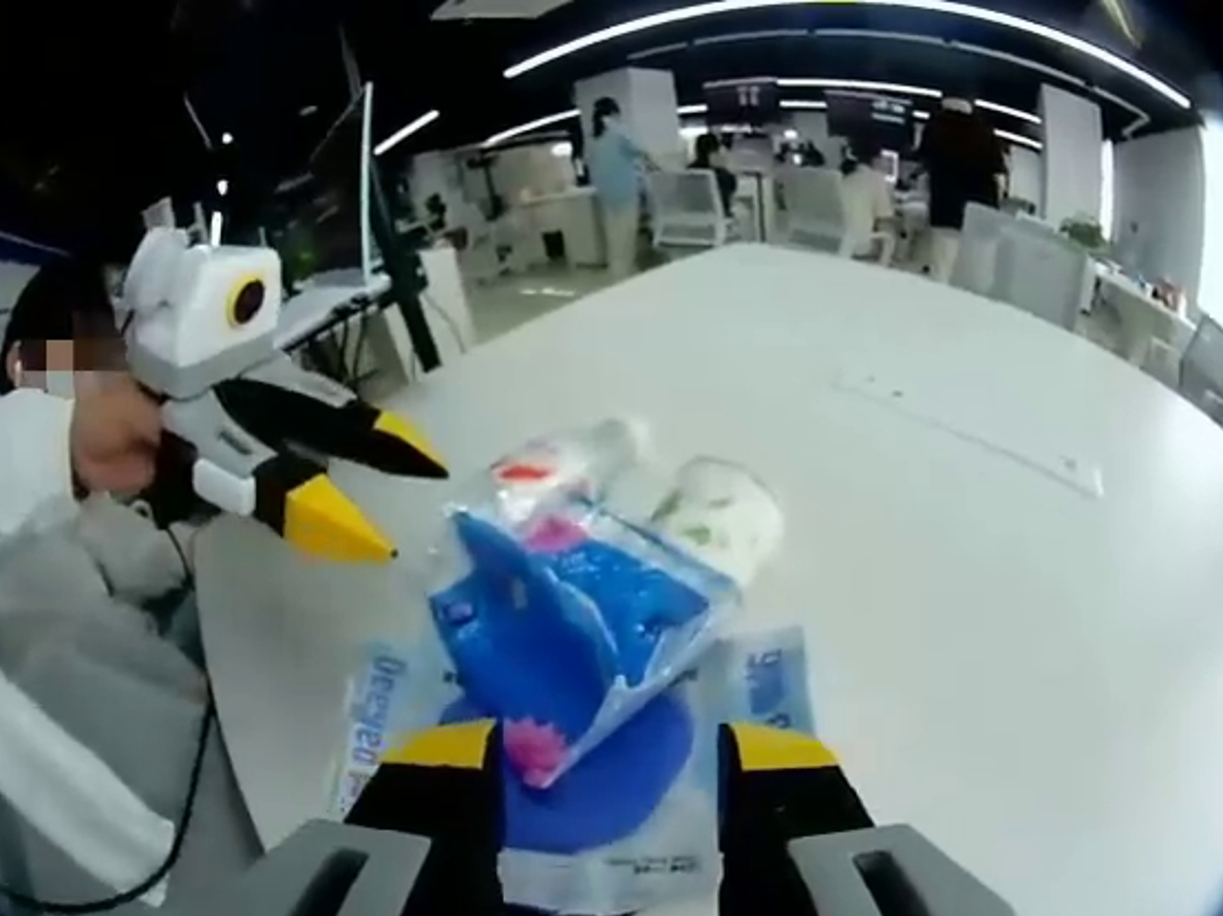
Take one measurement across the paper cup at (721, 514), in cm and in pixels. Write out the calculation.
Actual size ~ 6.1 cm
Edges: (675, 485), (776, 548)
Size in pixels = sqrt((776 - 675)**2 + (548 - 485)**2) = 119 px
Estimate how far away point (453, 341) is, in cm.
187.4
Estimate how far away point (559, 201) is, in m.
3.745
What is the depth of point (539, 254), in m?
4.174
